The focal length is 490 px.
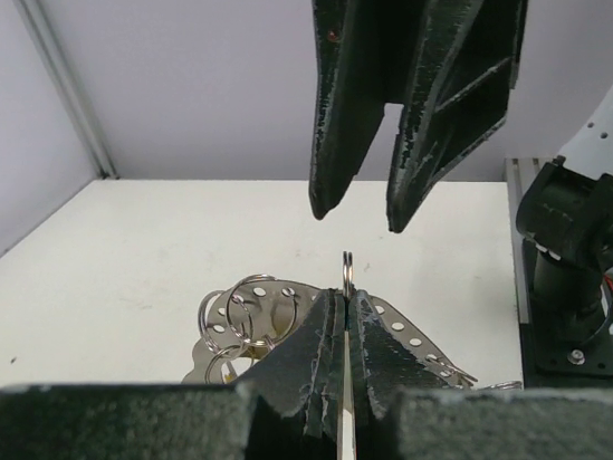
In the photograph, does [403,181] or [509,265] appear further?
[509,265]

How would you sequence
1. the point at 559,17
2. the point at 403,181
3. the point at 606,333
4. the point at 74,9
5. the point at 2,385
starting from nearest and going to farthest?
the point at 403,181 < the point at 606,333 < the point at 2,385 < the point at 559,17 < the point at 74,9

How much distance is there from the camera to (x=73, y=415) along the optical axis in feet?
0.113

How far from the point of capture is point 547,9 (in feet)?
1.935

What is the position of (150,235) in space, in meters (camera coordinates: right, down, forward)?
(-0.217, 0.007, 0.703)

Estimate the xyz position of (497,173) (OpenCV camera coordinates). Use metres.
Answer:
(0.300, -0.088, 0.736)

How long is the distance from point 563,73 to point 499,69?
0.549 m

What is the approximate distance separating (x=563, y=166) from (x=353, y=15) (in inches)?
12.63

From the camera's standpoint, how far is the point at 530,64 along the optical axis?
2.073ft

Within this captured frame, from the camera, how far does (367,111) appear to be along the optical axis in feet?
0.561

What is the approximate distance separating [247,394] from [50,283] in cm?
69.0

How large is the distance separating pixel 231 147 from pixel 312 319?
2.486 ft

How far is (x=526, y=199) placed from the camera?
41.6cm

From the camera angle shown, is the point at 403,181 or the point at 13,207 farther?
the point at 13,207

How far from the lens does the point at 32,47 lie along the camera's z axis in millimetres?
788

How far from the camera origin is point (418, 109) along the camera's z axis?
14.3 cm

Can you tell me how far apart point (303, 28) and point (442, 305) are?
1.445ft

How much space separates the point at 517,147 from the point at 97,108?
0.704m

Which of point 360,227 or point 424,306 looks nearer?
point 424,306

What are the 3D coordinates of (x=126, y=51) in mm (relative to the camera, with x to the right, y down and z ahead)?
(-281, -281, 798)

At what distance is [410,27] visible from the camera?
16.5cm

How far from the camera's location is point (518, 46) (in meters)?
0.178

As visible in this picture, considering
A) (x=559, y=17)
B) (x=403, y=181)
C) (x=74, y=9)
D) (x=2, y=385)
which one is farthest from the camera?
(x=74, y=9)
